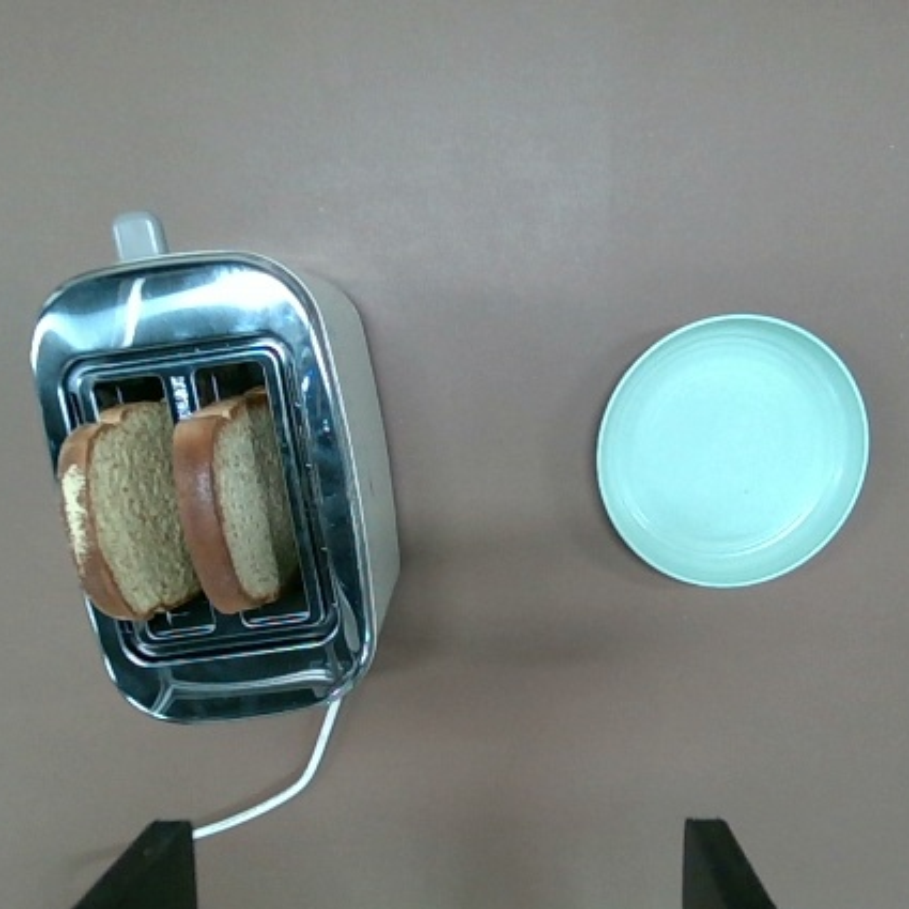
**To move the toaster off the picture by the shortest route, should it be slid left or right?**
left

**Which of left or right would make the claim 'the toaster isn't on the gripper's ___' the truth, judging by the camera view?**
right

